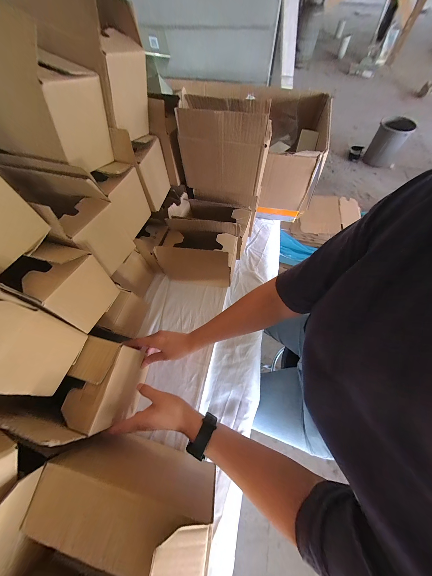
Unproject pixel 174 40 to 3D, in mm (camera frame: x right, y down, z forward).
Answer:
(-168, -1008, 785)

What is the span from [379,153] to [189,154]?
2181 millimetres

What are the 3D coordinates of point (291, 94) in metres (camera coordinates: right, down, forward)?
(0.240, -0.617, 0.615)

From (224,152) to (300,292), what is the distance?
0.318 meters

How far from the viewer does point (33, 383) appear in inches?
9.87

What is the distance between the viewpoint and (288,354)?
0.634m

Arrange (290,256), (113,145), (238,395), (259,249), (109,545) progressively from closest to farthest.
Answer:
(109,545) → (113,145) → (238,395) → (259,249) → (290,256)

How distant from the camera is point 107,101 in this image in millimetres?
296

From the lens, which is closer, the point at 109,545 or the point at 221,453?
the point at 109,545

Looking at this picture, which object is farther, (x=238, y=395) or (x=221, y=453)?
(x=238, y=395)

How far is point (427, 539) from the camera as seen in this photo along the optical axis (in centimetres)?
13.2

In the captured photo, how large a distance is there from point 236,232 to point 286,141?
380 millimetres

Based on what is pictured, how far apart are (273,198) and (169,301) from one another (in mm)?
439

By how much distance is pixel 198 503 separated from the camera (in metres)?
0.263

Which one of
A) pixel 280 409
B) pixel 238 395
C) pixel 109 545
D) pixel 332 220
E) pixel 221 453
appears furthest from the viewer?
pixel 332 220

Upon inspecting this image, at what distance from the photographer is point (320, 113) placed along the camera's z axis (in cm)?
68.6

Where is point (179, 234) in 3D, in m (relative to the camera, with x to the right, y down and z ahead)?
(-0.092, -0.134, 0.484)

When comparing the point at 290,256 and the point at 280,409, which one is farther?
the point at 290,256

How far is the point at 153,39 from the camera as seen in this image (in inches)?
18.54

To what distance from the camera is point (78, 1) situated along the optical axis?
232 millimetres

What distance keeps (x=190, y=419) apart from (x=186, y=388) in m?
0.122

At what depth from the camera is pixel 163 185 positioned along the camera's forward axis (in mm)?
466

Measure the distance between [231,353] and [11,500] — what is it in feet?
1.249
